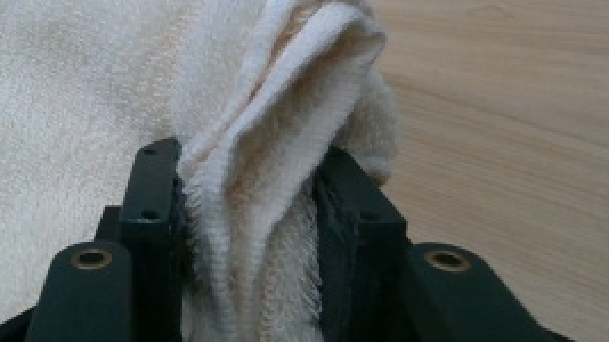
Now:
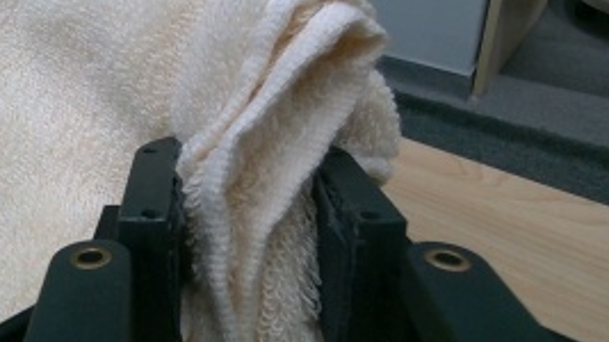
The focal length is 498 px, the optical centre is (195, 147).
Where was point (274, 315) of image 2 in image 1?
moved
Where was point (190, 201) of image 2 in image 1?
moved
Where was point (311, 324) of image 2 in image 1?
moved
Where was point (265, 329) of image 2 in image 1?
moved
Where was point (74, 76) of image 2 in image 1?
moved
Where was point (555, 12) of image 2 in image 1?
out of view
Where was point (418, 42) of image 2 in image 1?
out of view
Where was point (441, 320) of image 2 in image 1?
on the gripper
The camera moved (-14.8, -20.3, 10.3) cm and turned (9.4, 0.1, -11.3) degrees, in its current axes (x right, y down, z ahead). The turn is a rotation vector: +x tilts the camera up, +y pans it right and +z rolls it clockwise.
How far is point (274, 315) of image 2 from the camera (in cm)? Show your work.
Same point in image 1: it moved, so can't triangulate
Depth ≈ 8.2 cm
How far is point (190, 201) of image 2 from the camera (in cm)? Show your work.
Same point in image 1: it moved, so can't triangulate
Depth ≈ 8.1 cm
